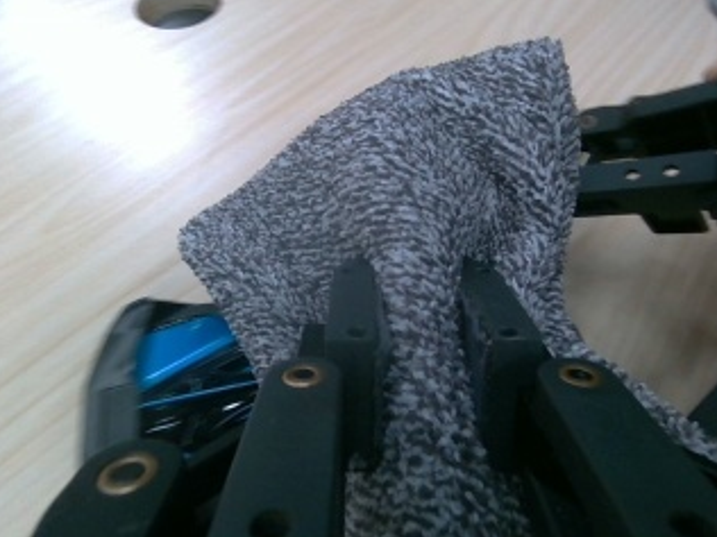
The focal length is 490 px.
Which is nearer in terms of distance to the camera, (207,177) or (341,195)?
(341,195)

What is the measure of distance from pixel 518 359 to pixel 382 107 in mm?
56

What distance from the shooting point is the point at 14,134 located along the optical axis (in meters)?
0.231

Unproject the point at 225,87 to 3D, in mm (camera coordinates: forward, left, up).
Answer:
(251, 68, 93)

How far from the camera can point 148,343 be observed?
146 mm

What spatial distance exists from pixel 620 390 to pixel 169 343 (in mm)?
124

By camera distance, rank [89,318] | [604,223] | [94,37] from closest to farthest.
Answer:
[89,318] < [604,223] < [94,37]

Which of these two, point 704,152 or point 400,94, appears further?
point 704,152

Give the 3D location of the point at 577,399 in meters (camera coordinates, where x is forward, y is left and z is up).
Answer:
(0.061, -0.027, -0.016)

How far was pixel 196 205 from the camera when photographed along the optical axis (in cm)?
21.2

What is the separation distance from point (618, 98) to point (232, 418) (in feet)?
0.796

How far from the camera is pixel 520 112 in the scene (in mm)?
93

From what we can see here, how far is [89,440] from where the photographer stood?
0.132 m

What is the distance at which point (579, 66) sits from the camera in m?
0.265

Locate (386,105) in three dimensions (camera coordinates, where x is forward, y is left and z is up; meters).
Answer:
(0.097, -0.006, 0.032)

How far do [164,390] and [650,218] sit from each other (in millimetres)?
167

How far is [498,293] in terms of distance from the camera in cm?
8.1

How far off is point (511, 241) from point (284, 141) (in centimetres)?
16.0

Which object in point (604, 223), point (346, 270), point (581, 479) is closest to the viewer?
point (581, 479)

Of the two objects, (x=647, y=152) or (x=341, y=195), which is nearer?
(x=341, y=195)

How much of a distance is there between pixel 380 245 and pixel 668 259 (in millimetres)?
168

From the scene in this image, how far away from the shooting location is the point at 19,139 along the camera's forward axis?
230mm

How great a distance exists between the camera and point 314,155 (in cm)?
10.3
